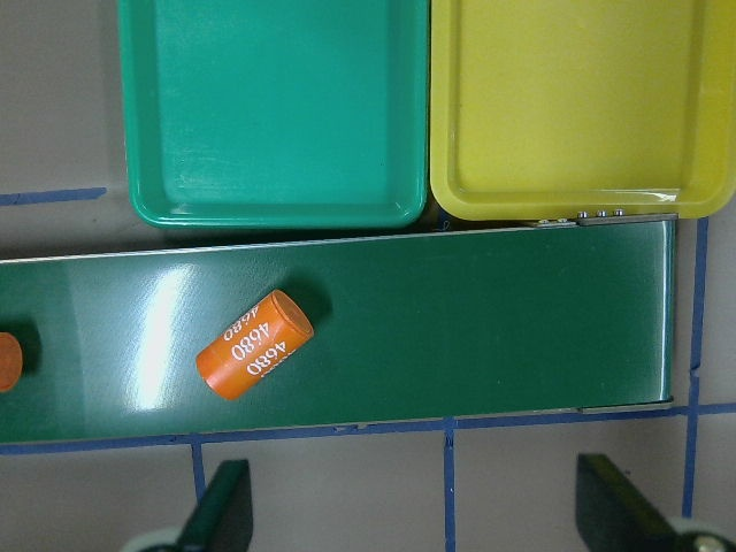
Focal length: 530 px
From the fingertips, the distance to the orange cylinder at (274, 328) comes to 25.2cm.
